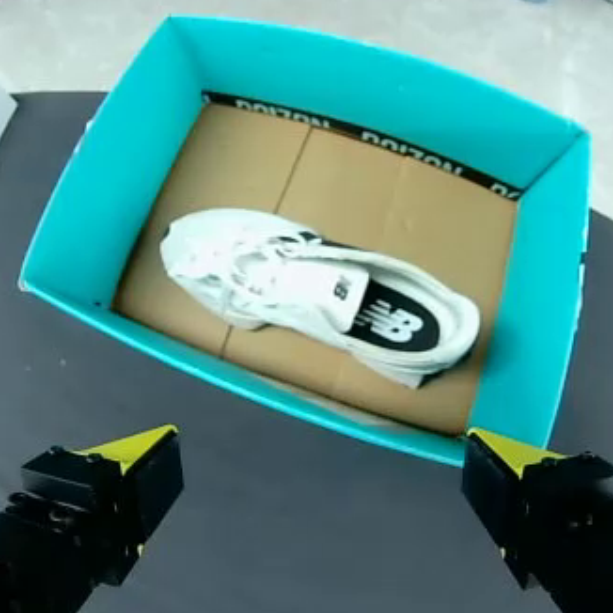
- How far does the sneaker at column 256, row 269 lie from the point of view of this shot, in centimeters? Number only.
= 31
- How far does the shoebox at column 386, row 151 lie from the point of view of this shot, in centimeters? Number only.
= 42
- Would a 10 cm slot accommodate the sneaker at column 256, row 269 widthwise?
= yes
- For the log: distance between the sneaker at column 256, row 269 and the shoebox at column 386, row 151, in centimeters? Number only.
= 21
